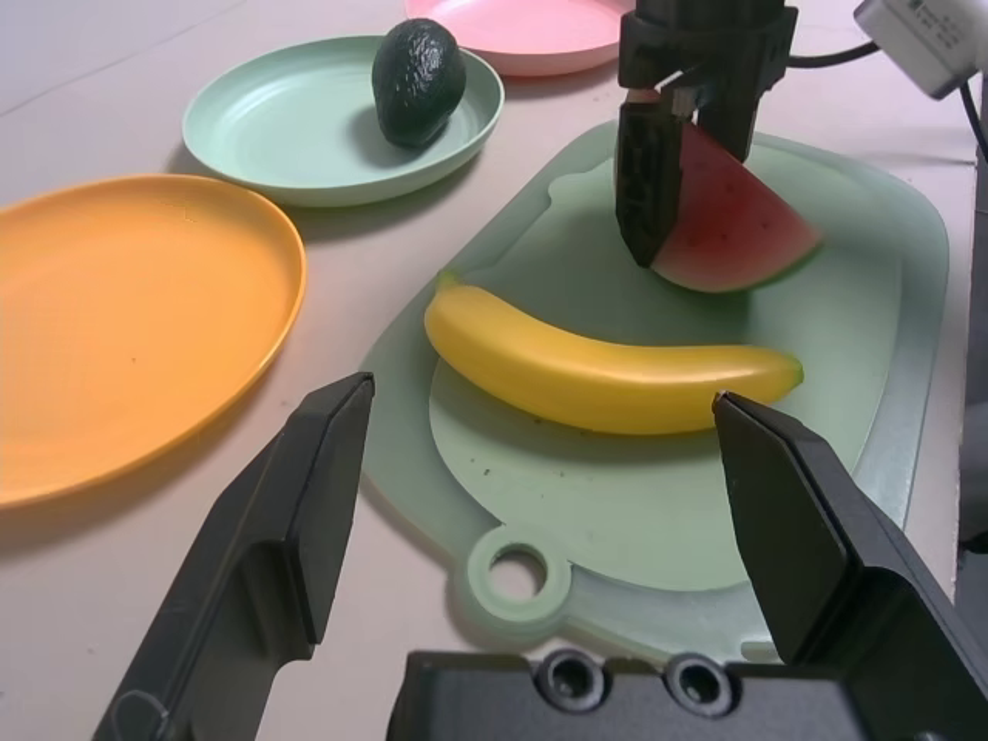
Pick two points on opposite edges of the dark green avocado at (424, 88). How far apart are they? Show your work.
Actual span ≈ 5.3 cm
Opposite edges: (374, 63), (457, 105)
Apparent span = √((457 − 374)² + (105 − 63)²) = 93 px
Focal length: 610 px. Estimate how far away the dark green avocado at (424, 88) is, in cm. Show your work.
Depth = focal length × actual span / apparent span = 610 × 5.3 / 93 = 34.8 cm
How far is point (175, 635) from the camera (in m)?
0.066
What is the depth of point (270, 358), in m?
0.233
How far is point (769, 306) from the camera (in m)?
0.274
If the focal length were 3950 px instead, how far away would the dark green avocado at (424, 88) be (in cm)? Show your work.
Depth = focal length × actual span / apparent span = 3950 × 5.3 / 93 = 225.1 cm
